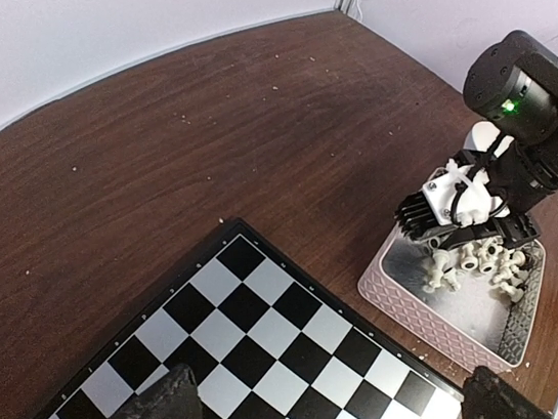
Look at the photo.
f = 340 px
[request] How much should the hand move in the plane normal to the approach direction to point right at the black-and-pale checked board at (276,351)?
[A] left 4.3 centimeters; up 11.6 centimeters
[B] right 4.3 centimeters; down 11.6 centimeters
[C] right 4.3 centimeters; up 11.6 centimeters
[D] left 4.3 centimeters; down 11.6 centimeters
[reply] [D]
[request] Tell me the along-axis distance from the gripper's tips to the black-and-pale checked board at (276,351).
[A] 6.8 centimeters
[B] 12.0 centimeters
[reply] [B]
